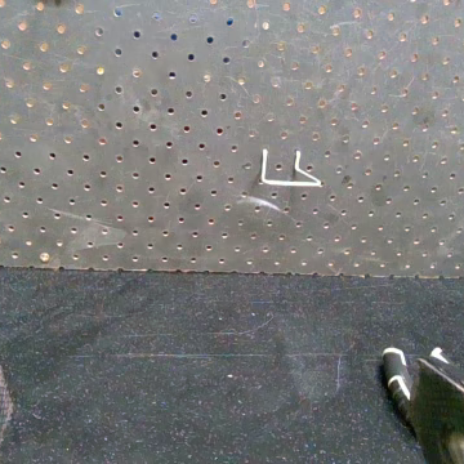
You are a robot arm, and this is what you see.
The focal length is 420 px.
Measured sideways from the fingers, the position of the pegboard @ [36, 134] is 140 millimetres left.
The fingertips would come level with the pegboard after a forward move of 239 millimetres.
